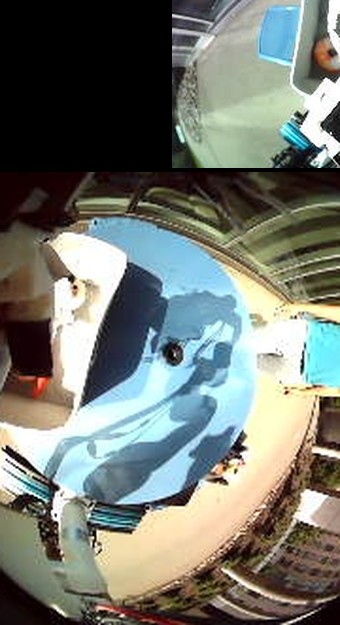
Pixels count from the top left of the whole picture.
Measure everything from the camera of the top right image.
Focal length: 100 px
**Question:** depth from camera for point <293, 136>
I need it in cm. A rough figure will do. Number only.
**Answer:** 50

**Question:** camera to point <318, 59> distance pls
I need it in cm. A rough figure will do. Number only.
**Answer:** 29

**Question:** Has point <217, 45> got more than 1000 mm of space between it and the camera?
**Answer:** Yes

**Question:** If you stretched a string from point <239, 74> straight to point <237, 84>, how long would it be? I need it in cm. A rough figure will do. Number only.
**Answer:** 19

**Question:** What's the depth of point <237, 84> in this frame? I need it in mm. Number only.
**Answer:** 1983

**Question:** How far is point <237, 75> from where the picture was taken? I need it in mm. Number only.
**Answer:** 1951

